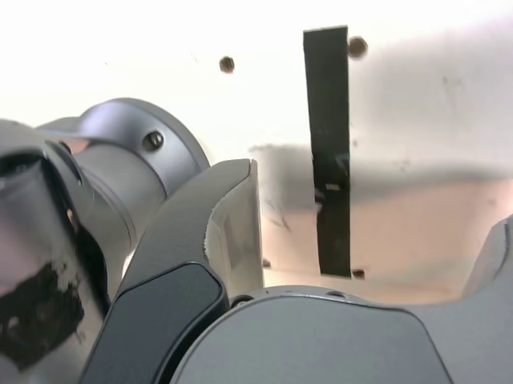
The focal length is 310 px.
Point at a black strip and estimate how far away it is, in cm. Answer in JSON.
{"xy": [325, 46], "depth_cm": 14.5}
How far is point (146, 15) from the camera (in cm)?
16.5
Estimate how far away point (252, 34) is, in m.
0.153
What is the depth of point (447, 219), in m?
0.168
